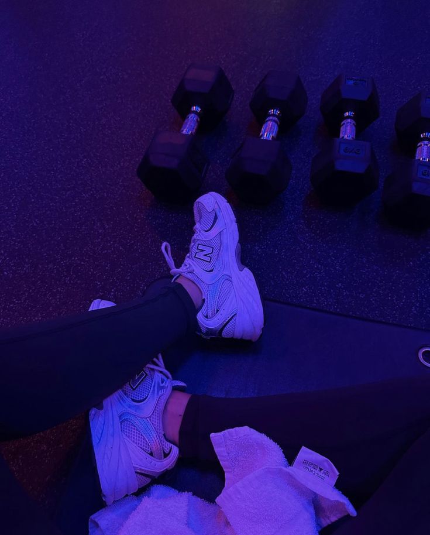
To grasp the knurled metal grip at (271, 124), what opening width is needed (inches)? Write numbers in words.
one inch
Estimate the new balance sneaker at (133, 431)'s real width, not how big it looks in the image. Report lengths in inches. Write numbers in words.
five inches
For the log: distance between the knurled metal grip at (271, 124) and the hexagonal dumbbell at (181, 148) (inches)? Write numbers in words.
seven inches
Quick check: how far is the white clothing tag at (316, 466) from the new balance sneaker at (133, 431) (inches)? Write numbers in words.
ten inches
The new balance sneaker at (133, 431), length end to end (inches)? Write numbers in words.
ten inches
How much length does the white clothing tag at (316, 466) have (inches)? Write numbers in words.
two inches
